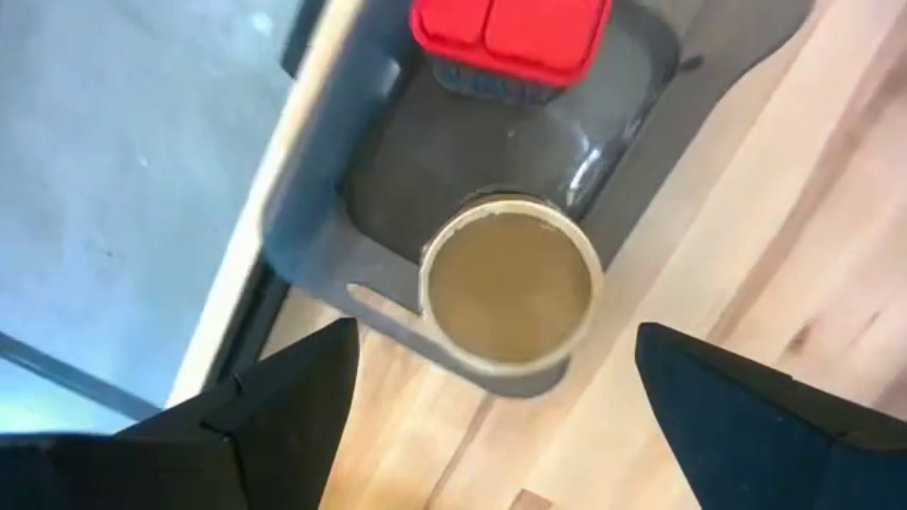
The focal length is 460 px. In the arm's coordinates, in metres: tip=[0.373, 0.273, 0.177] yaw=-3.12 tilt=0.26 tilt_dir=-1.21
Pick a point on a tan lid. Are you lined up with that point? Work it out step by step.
Tan lid: at (510, 289)
Spot straight below the gripper: (500, 305)
Gap right in the picture ≈ 0.003 m
Gap up in the picture ≈ 0.005 m
Picture right, in the arm's axes = (cos(yaw), sin(yaw)) = (cos(-3.12), sin(-3.12)) = (-1.000, -0.022)
Picture up, in the arm's axes = (-sin(yaw), cos(yaw)) = (0.022, -1.000)
Move = gap right × picture right + gap up × picture up = 0.003 × (-1.000, -0.022) + 0.005 × (0.022, -1.000) = (-0.003, -0.005) m
New position = tip + move = (0.373, 0.273) + (-0.003, -0.005) = (0.370, 0.268) m
Length of the move = √((-0.003)² + (-0.005)²) = 0.006 m
Lined up (within 0.02 m)? 0.006 < 0.02, so yes
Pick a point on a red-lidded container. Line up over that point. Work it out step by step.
Red-lidded container: at (510, 34)
Spot straight below the gripper: (500, 305)
Gap right in the picture ≈ 0.003 m
Gap up in the picture ≈ 0.091 m
Picture right, in the arm's axes = (cos(yaw), sin(yaw)) = (cos(-3.12), sin(-3.12)) = (-1.000, -0.022)
Picture up, in the arm's axes = (-sin(yaw), cos(yaw)) = (0.022, -1.000)
Move = gap right × picture right + gap up × picture up = 0.003 × (-1.000, -0.022) + 0.091 × (0.022, -1.000) = (-0.001, -0.091) m
New position = tip + move = (0.373, 0.273) + (-0.001, -0.091) = (0.372, 0.182) m
Length of the move = √((-0.001)² + (-0.091)²) = 0.091 m
Lined up already (within 0.02 m)? 0.091 ≥ 0.02, so no
